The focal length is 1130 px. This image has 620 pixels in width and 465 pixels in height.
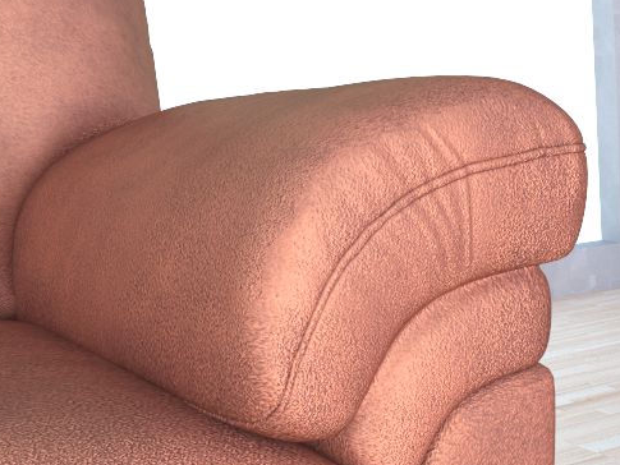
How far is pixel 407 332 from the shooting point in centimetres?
74

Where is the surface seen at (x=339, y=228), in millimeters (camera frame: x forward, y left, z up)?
(693, -18, 3)

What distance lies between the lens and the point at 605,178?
346cm

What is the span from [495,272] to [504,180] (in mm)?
66

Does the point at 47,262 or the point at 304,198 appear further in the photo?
the point at 47,262

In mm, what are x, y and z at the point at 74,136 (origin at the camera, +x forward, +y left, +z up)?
(1273, 255, 106)

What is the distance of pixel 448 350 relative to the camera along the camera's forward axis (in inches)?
29.2

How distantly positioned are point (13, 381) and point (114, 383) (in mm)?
68

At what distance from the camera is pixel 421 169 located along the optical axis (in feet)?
2.35

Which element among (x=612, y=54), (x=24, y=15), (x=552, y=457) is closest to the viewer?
(x=552, y=457)

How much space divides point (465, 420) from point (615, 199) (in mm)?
2804

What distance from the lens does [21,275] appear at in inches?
45.2

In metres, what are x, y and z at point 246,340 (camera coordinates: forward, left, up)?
(0.69, 0.04, -0.06)

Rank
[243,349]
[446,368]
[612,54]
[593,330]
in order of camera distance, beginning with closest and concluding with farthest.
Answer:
[243,349], [446,368], [593,330], [612,54]

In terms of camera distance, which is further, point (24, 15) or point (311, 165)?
point (24, 15)

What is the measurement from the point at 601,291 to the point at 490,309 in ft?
8.96

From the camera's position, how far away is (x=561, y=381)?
2374 millimetres

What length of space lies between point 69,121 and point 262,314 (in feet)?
2.11

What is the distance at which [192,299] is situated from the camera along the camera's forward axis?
76 centimetres

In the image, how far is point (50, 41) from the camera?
1.26 meters

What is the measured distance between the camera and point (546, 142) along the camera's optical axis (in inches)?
30.0

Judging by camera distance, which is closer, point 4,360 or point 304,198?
point 304,198
